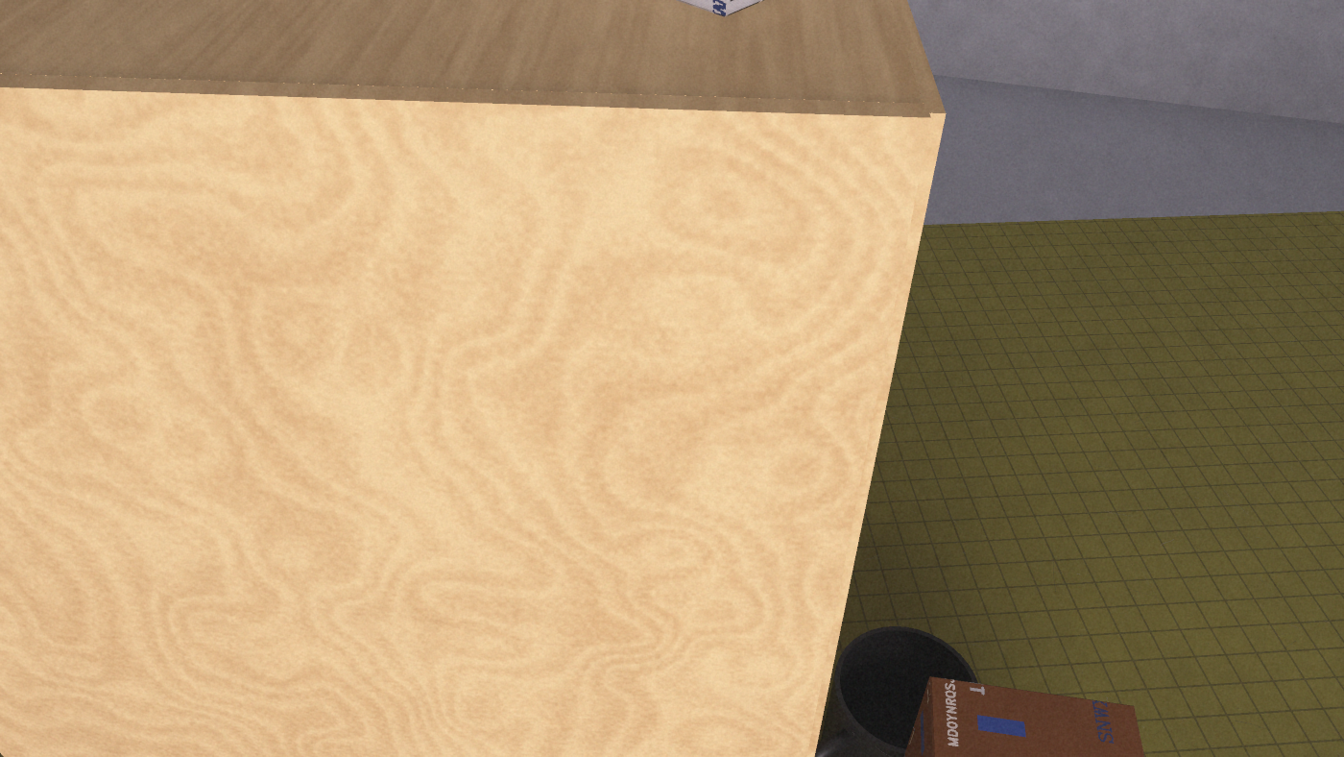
further back: the spot at pixel (x=860, y=679) or the spot at pixel (x=1123, y=186):
spot at pixel (x=1123, y=186)
the spot at pixel (x=904, y=692) camera depth (inches):
25.4
depth to the spot at pixel (x=887, y=466) (inches):
32.9
